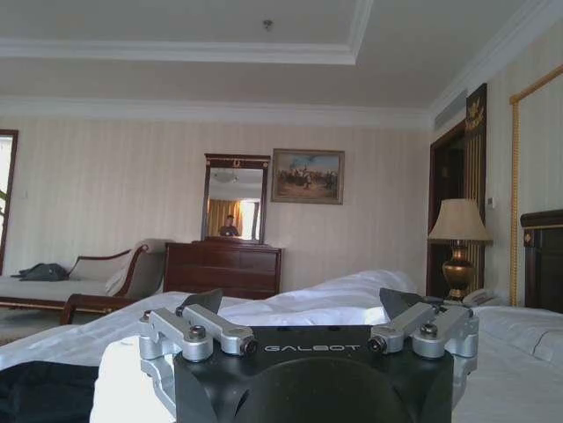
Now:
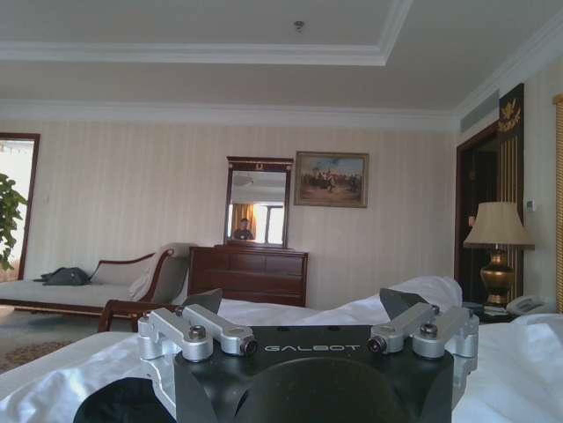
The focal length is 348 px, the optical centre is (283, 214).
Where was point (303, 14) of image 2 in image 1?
[272, 13]
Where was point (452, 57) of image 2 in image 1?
[419, 57]
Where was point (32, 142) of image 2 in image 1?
[10, 138]
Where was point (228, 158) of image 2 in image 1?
[206, 155]
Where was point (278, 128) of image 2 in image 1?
[256, 125]
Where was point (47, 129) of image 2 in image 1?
[26, 126]
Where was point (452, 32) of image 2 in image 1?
[416, 32]
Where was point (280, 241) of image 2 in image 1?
[256, 237]
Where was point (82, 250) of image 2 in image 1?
[61, 246]
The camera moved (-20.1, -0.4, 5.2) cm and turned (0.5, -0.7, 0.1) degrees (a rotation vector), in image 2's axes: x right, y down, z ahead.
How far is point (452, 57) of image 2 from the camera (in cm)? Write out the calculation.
Match in image 1: (419, 57)
Lens distortion: small
With the camera's turn undone = (419, 57) rotated by (-0.5, 0.7, -0.1) degrees = (423, 60)
Disparity in x = 423 - 452 = -29 px
Pixels from centre = 423 - 283 = 140 px
Depth = (focal length * move right - pixels from centre * move ahead) / disparity = (348 * (-20.1) - 140 * 5.2) / (-29) = (-6994.8 - 728) / (-29) = -7722.8 / (-29) = 266.3 cm
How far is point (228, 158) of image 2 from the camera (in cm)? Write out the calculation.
Match in image 1: (206, 155)
Lens distortion: small
With the camera's turn undone = (206, 155) rotated by (-0.5, 0.7, -0.1) degrees = (210, 158)
Disparity in x = 210 - 228 = -18 px
Pixels from centre = 210 - 283 = -73 px
Depth = (focal length * move right - pixels from centre * move ahead) / disparity = (348 * (-20.1) - (-73) * 5.2) / (-18) = (-6994.8 - (-379.6)) / (-18) = -6615.2 / (-18) = 367.5 cm
